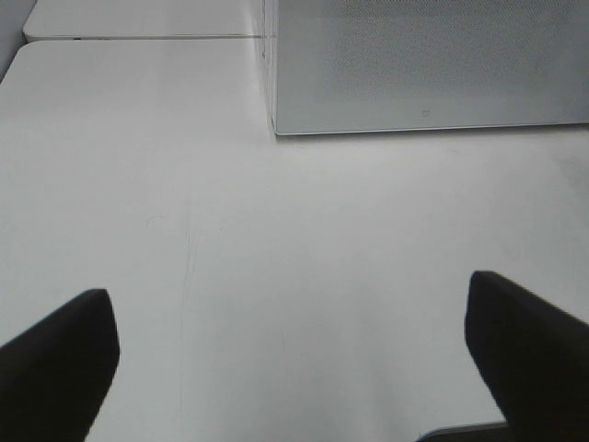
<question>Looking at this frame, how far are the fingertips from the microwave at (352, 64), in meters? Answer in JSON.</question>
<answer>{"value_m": 0.383}</answer>
